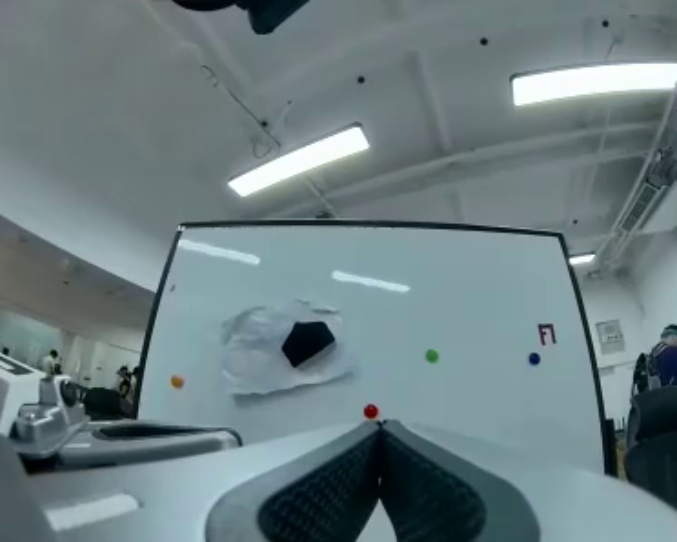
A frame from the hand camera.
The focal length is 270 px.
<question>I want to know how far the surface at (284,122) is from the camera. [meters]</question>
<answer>2.48</answer>
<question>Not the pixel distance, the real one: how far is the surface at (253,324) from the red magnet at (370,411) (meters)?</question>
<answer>0.33</answer>
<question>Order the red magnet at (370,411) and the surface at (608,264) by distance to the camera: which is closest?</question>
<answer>red magnet at (370,411)</answer>
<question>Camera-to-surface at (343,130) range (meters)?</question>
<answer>1.75</answer>
